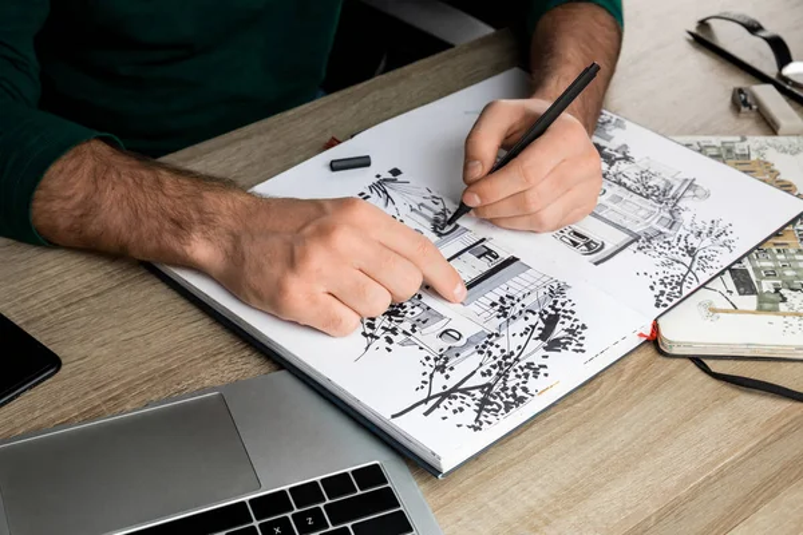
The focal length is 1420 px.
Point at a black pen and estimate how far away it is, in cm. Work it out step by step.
Position in the image: (537, 127)
Opposite edges: (444, 226), (597, 64)
Apparent size = √((597 − 444)² + (226 − 64)²) = 223 px
True size ≈ 14.0 cm
Depth = focal length × true size / apparent size = 1420 × 14.0 / 223 = 89.1 cm
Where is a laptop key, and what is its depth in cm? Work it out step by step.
Position in the image: (362, 506)
Opposite edges: (327, 515), (395, 496)
Apparent size = √((395 − 327)² + (515 − 496)²) = 71 px
True size ≈ 3.7 cm
Depth = focal length × true size / apparent size = 1420 × 3.7 / 71 = 74.0 cm
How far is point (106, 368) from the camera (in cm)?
80.8
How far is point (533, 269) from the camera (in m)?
0.86
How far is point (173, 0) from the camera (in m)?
1.05
